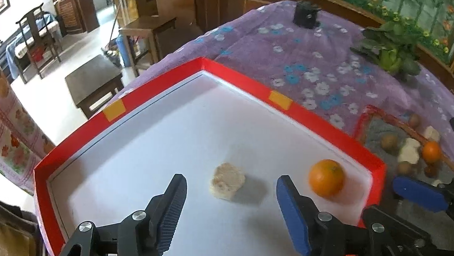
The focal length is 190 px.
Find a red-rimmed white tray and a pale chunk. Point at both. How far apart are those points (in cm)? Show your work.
Red-rimmed white tray: at (299, 109), depth ≈ 19.4 cm
Pale chunk: at (227, 185), depth ≈ 14.4 cm
Difference across the image ≈ 10.0 cm
Depth difference = 19.4 - 14.4 = 5.0 cm
Total distance = √(difference across the image² + depth difference²) = √(10.0² + 5.0²) = 11.2 cm
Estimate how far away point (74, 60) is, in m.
1.786
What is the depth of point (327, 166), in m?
0.144
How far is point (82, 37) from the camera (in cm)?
224.8
